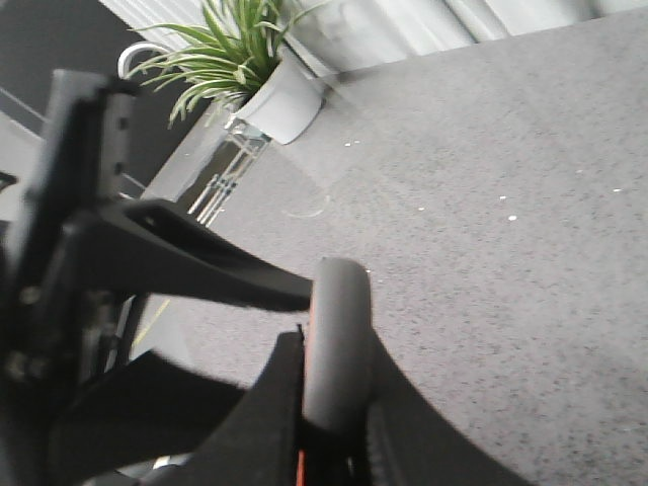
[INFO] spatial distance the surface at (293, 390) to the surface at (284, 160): 99.6cm
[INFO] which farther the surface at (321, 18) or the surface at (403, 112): the surface at (321, 18)
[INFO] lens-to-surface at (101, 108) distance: 15.2cm
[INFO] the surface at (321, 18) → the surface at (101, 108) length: 91.3cm
